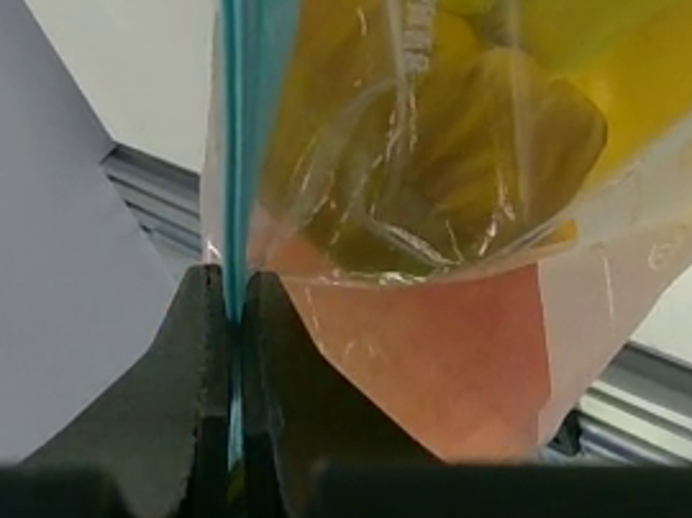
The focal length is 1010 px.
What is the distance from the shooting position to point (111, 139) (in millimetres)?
768

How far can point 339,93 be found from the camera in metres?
0.151

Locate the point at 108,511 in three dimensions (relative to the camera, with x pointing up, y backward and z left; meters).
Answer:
(-0.010, -0.039, 0.009)

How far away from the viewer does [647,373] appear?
46.8 centimetres

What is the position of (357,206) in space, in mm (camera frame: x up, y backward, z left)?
(8, -156, -1)

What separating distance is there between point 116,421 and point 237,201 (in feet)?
0.168

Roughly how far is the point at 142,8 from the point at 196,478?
1.585 feet

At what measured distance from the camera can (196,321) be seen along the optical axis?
11.5 centimetres

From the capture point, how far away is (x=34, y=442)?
2.678 feet

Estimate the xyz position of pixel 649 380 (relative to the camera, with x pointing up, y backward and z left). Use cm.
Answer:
(-5.3, -47.0, -13.4)

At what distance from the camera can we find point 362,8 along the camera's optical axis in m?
0.150

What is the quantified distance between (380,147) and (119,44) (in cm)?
46.3

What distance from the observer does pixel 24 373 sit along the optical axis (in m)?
0.788

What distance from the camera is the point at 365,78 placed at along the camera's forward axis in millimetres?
152

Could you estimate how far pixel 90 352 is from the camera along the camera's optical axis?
0.832m
